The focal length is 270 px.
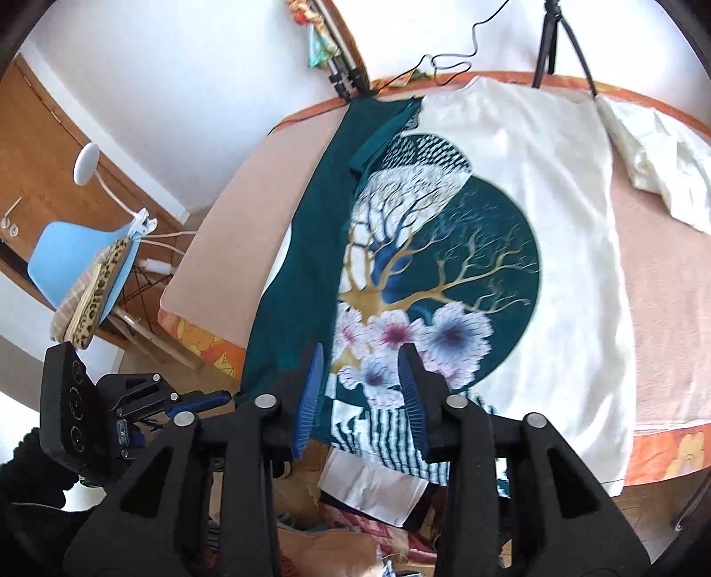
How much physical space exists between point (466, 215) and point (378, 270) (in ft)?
0.330

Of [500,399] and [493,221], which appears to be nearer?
[500,399]

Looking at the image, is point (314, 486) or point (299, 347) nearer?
point (299, 347)

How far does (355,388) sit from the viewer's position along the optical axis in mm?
210

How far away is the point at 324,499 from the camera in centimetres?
46.2

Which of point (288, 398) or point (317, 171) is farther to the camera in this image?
point (317, 171)

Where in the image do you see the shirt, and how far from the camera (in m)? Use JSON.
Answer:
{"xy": [555, 222], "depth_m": 0.199}

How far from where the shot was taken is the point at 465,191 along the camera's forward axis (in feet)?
0.851

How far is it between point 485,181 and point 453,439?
0.869 ft

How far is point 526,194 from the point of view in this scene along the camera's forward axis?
0.225 metres

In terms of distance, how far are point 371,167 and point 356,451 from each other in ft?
1.068

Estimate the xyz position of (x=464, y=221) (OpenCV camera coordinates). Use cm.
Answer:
(10.2, -5.5, 24.1)

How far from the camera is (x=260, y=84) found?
23.04 inches

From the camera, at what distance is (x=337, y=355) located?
23.1cm

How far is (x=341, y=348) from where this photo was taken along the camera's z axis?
0.767 ft

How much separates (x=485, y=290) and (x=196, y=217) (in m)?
1.714

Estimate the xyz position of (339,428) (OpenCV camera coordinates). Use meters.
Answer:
(-0.014, 0.121, 0.200)

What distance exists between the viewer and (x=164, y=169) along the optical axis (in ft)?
3.719
